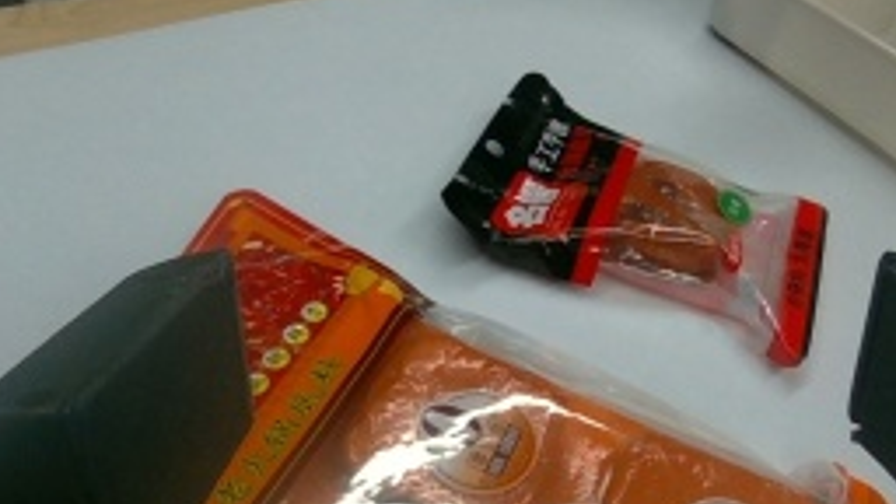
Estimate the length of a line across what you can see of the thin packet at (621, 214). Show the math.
Physical size ≈ 15.2 cm
Endpoints: (473, 145), (812, 303)
Size in the image = √((812 - 473)² + (303 - 145)²) = 374 px
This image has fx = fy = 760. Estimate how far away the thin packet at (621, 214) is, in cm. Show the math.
Distance = focal length × physical size / size in the image = 760 × 15.2 / 374 = 30.9 cm
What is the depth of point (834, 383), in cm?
29.2
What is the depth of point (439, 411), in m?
0.231
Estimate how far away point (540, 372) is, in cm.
25.7
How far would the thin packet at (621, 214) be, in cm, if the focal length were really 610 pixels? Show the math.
Distance = focal length × physical size / size in the image = 610 × 15.2 / 374 = 24.8 cm
